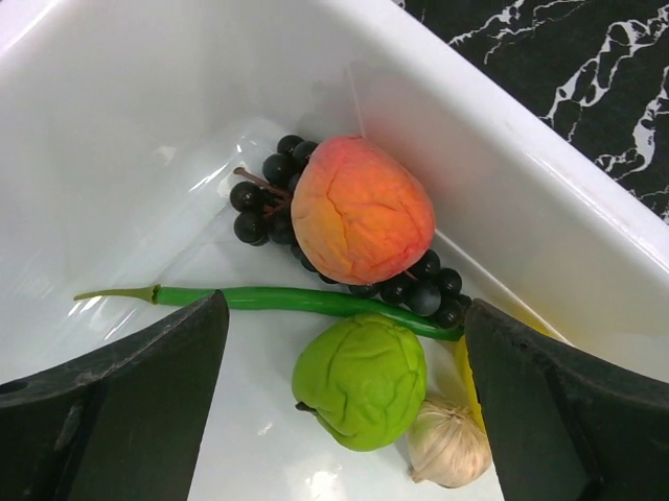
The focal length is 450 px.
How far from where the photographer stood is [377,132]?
0.20 m

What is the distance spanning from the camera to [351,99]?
194 mm

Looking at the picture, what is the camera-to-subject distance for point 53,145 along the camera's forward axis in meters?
0.19

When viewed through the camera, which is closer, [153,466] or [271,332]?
[153,466]

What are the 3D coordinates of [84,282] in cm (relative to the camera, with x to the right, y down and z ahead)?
(-14.9, 1.9, 27.2)

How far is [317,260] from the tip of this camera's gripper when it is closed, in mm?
52

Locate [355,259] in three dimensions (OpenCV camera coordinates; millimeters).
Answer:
(9, 4, 189)

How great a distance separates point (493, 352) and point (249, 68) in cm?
17.6

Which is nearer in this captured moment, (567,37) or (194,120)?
(194,120)

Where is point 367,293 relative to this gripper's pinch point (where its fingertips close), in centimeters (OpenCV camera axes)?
(1.5, 0.4, 10.1)

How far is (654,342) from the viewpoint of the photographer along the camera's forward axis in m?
0.18

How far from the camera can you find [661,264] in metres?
0.14

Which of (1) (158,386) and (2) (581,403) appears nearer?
(2) (581,403)

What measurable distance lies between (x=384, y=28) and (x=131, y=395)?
0.13m

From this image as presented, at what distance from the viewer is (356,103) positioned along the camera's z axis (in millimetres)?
194

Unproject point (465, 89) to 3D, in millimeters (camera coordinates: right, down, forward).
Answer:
(44, -53, 148)

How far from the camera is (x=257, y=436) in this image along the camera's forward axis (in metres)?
0.27

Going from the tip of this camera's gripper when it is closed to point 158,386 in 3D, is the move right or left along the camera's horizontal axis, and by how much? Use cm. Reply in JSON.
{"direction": "left", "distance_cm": 4.2}

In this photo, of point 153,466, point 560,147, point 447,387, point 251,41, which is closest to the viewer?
point 153,466

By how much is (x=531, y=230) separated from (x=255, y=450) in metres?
0.20

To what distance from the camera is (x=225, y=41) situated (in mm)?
200

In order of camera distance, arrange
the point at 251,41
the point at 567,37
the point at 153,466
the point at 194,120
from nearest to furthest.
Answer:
the point at 153,466 < the point at 251,41 < the point at 194,120 < the point at 567,37

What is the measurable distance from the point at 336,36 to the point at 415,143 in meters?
0.05

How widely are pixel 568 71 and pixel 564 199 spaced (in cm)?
20.6

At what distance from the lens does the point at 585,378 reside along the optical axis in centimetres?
8.1

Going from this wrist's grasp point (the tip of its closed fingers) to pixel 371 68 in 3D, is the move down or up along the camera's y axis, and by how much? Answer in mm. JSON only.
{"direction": "up", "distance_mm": 87}

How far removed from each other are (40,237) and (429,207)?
186 mm
